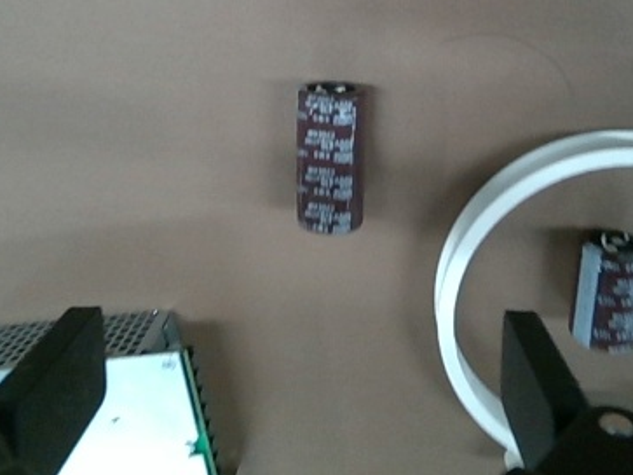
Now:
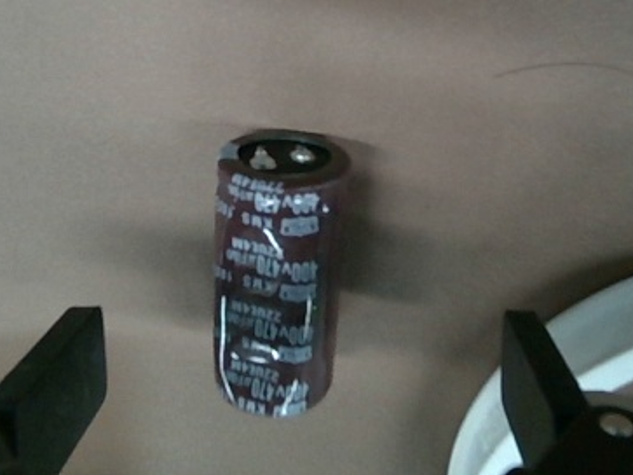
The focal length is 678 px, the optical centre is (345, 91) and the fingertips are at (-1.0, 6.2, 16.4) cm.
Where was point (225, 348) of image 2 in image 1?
[304, 197]
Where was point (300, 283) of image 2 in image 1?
[344, 152]
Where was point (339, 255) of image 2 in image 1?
[363, 144]
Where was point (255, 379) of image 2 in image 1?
[322, 212]
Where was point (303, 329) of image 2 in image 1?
[347, 178]
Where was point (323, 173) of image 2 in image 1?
[354, 93]
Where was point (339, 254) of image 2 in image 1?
[363, 143]
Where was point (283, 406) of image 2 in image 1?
[338, 226]
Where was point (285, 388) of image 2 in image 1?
[338, 215]
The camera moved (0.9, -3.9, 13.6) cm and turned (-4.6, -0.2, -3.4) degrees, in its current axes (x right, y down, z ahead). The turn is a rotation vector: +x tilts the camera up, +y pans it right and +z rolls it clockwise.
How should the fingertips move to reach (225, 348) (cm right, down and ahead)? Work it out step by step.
Same point in image 1: (304, 197)
Lens distortion: small
Corrected for the turn = (304, 197) rotated by (4.6, 0.2, 3.4) degrees = (302, 139)
Shift in y = 139 - 348 = -209 px
Pixels from centre = 139 - 91 = 48 px
Depth = (focal length × move down - pixels from centre × move ahead) / shift = (678 × (-3.9) - 48 × 13.6) / (-209) = (-2644.2 - 652.8) / (-209) = -3297 / (-209) = 15.8 cm
Right of the camera = (x - centre x) × depth / focal length = (225 - 345) × 15.8 / 678 = -2.8 cm
Down from the camera = (y - centre y) × depth / focal length = (348 - 91) × 15.8 / 678 = 6.0 cm
From the fingertips = (right, down, depth) - fingertips = (-2.8, 6.0, 15.8) - (-1.0, 6.2, 16.4) = (-1.8, -0.2, -0.6) cm
Is that point where the fingertips would close? yes
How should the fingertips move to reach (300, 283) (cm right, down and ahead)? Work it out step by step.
Same point in image 1: (344, 152)
Lens distortion: small
Corrected for the turn = (344, 152) rotated by (4.6, 0.2, 3.4) degrees = (344, 97)
Shift in y = 97 - 283 = -186 px
Pixels from centre = 97 - 91 = 6 px
Depth = (focal length × move down - pixels from centre × move ahead) / shift = (678 × (-3.9) - 6 × 13.6) / (-186) = (-2644.2 - 81.6) / (-186) = -2725.8 / (-186) = 14.7 cm
Right of the camera = (x - centre x) × depth / focal length = (300 - 345) × 14.7 / 678 = -1.0 cm
Down from the camera = (y - centre y) × depth / focal length = (283 - 91) × 14.7 / 678 = 4.2 cm
From the fingertips = (right, down, depth) - fingertips = (-1.0, 4.2, 14.7) - (-1.0, 6.2, 16.4) = (0.0, -2.0, -1.7) cm
Is that point where the fingertips would close? no
